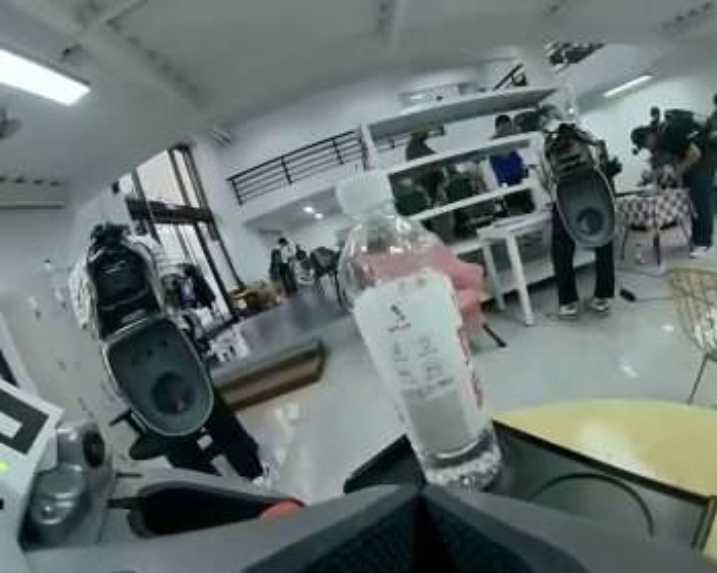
Of the spot at (280, 368) and the spot at (689, 495), which lies nearer to the camera?
spot at (689, 495)
Estimate the camera's range to the spot at (588, 280). [meters] Leave out the unit.
2.38
Give me the range from the camera to the spot at (465, 315). [meters] Leave out the unit.
1.85
For this image, determine the depth of the spot at (533, 290). [meters] Leave out the unit.
2.69
Distance from camera: which is greater, the spot at (463, 99) or the spot at (405, 335)?
spot at (463, 99)
Checking: how far is the spot at (465, 315) from the spot at (280, 368)? [meters] Leave out the unit.
1.94
Let me check the distance from the spot at (405, 335) to the spot at (588, 280). [meters] Leave out the unit.
3.02
